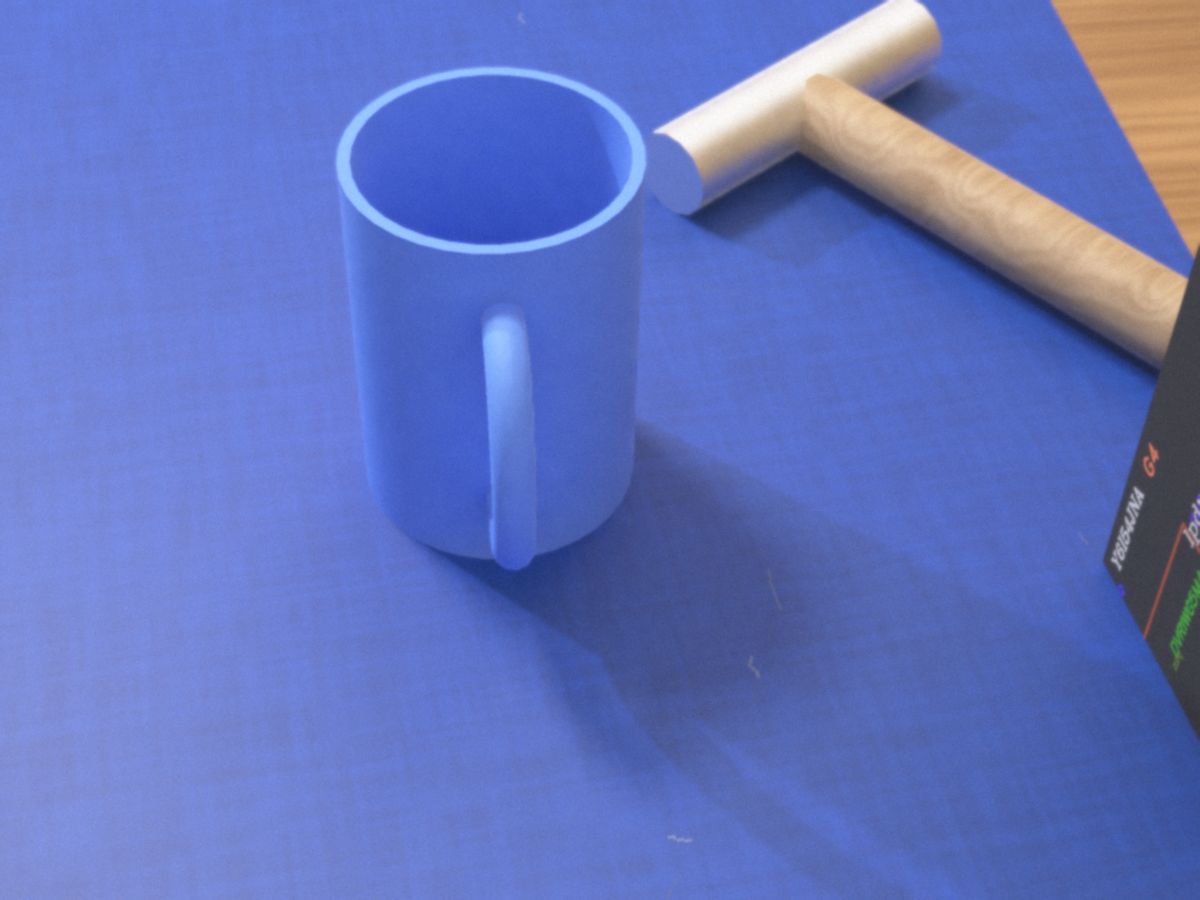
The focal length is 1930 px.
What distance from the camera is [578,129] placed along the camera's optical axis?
18.31 inches

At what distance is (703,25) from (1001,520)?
0.238m

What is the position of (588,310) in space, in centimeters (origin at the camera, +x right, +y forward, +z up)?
(-0.3, 43.7, 3.2)

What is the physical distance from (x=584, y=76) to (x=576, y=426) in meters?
0.210

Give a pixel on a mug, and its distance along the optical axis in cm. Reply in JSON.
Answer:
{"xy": [495, 306], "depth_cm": 42.3}

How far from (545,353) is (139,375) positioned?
0.480ft

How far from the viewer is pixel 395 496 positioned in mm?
484

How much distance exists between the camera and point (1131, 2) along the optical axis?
67.1 cm

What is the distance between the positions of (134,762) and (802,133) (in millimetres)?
281

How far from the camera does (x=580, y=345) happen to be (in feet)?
1.451

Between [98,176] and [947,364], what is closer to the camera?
[947,364]

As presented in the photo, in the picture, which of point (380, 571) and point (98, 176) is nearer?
point (380, 571)

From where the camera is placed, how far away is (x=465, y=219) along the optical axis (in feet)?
1.613

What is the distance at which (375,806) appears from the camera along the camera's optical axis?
1.417ft

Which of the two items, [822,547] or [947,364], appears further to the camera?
[947,364]

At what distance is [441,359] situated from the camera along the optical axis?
0.439m

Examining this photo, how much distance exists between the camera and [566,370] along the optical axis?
1.461ft

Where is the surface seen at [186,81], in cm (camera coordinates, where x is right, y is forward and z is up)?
(-13.5, 62.9, 12.0)
